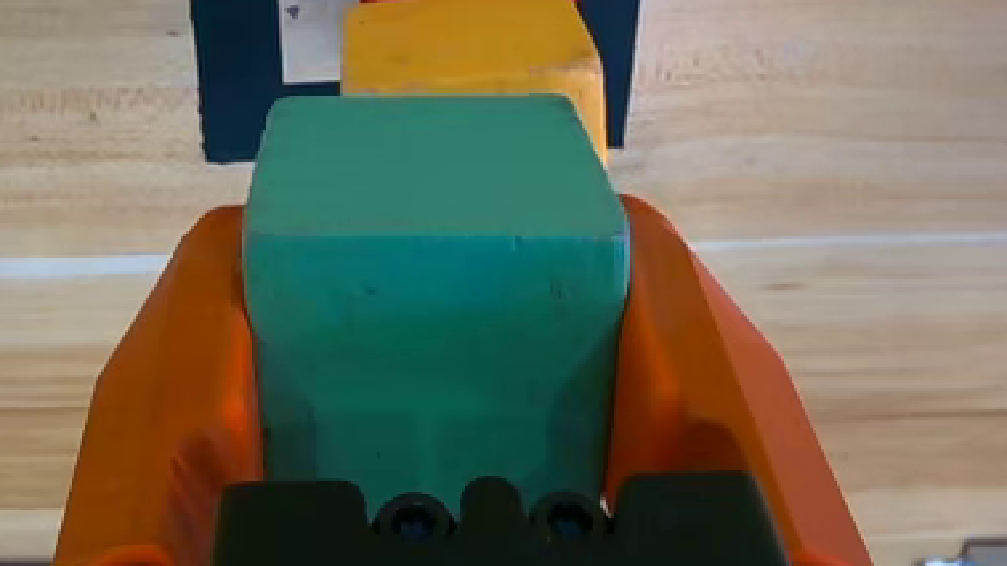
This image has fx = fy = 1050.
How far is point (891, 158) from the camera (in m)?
0.256
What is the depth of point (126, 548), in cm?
8.7
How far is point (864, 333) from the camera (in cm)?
28.2
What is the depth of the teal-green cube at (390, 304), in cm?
11.5
